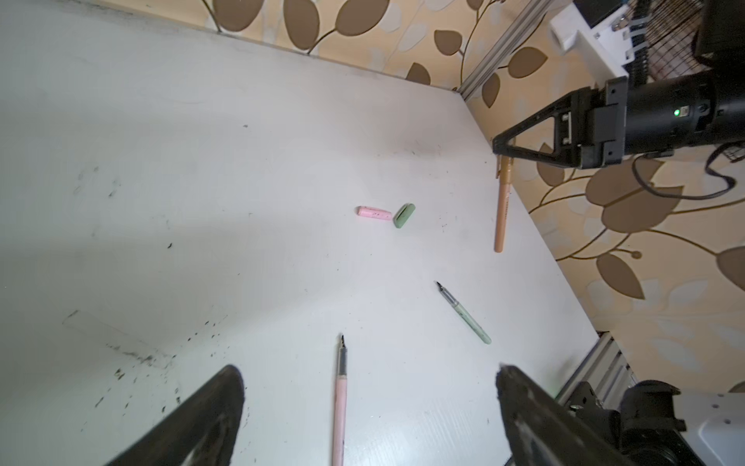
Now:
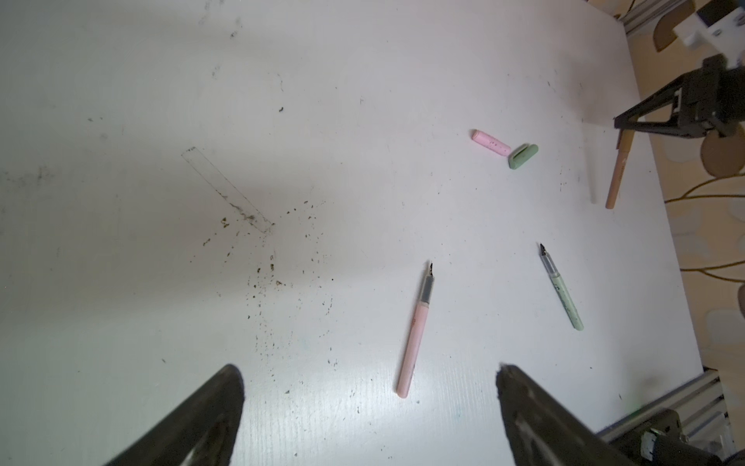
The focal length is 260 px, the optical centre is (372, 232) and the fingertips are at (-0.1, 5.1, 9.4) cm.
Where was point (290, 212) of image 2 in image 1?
[191, 338]
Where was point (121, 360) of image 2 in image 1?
out of view
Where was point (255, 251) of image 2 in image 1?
[157, 390]
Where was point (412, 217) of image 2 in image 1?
[316, 300]
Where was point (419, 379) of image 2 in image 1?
[352, 452]
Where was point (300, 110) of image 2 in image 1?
[190, 240]
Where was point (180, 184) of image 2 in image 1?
[62, 353]
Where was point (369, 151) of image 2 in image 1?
[265, 255]
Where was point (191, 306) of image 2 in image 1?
out of view
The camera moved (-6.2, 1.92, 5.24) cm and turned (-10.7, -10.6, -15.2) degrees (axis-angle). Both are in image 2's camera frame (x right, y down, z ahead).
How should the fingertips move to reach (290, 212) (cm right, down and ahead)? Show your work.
Same point in image 1: (191, 338)
Lens distortion: small
Corrected for the turn = (191, 338) rotated by (10.7, 10.6, 15.2) degrees = (248, 240)
Shift in x = 248 − 290 = -42 px
Pixels from centre = 248 − 372 = -124 px
Depth = (focal length × move right − pixels from centre × move ahead) / shift = (260 × (-6.2) − (-124) × 5.24) / (-42) = (-1612 − (-649.76)) / (-42) = -962.24 / (-42) = 22.9 cm
Right of the camera ≈ -7.2 cm
Down from the camera ≈ -1.6 cm
From the fingertips = (right, down, depth) − fingertips = (-7.2, -1.6, 22.9) − (-0.1, 5.1, 9.4) = (-7.1, -6.7, 13.5) cm
Would closing now pinch that exact spot? no
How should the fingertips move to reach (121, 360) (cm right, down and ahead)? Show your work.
Same point in image 1: out of view, so can't triangulate
Depth by eye ≈ 17.3 cm
Right of the camera ≈ -16.8 cm
Down from the camera ≈ 8.0 cm
From the fingertips = (right, down, depth) − fingertips = (-16.8, 8.0, 17.3) − (-0.1, 5.1, 9.4) = (-16.7, 2.9, 7.9) cm
Would closing now pinch that exact spot? no
